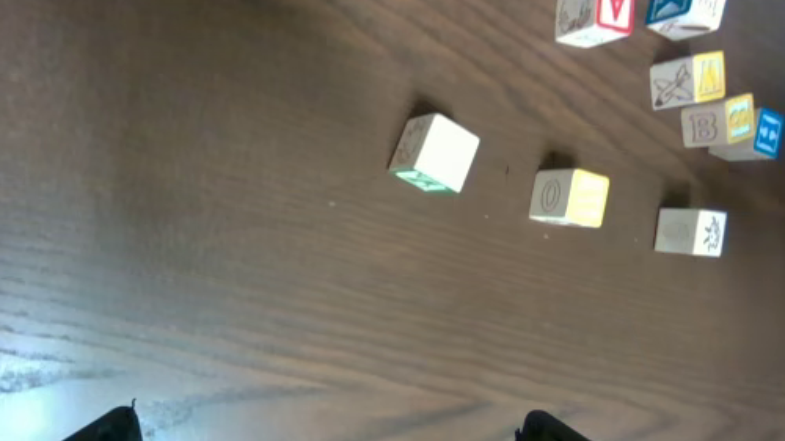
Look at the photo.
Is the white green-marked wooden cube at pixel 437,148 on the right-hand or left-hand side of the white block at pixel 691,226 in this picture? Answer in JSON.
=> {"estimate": "left"}
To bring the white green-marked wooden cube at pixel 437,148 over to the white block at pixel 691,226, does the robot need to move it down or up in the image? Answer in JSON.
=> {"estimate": "down"}
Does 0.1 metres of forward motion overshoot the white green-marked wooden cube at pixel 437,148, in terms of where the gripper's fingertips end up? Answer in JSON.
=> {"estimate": false}
